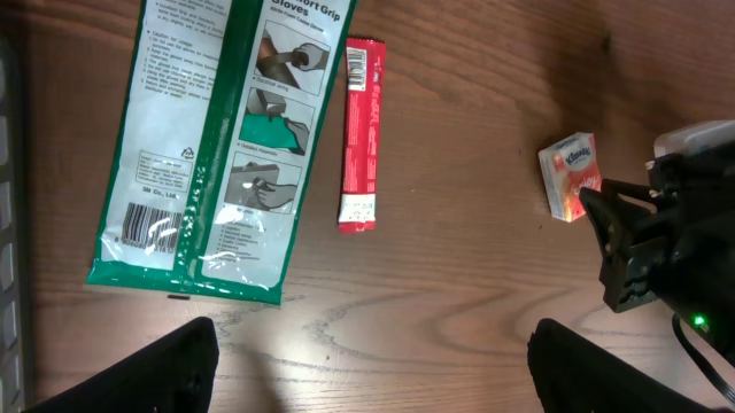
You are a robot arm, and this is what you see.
Question: Please check if the fingers are aligned to the green packet at column 231, row 86 within 5 cm.
[1] No [2] Yes
Answer: [1] No

Question: What is the remaining forward travel for the fingers to reach the red stick packet at column 365, row 49?
[1] 24.7 cm [2] 9.9 cm [3] 15.7 cm
Answer: [1] 24.7 cm

Question: Where does the red stick packet at column 365, row 49 sit laterally compared with the fingertips?
Answer: Left: 0.4 cm.

Question: Up or down, in the image from the gripper's camera, to point the fingers at the red stick packet at column 365, row 49?
[1] down [2] up
Answer: [2] up

Question: After going 12 cm forward, am I still short of the green packet at column 231, row 86?
[1] Yes [2] No
Answer: [1] Yes

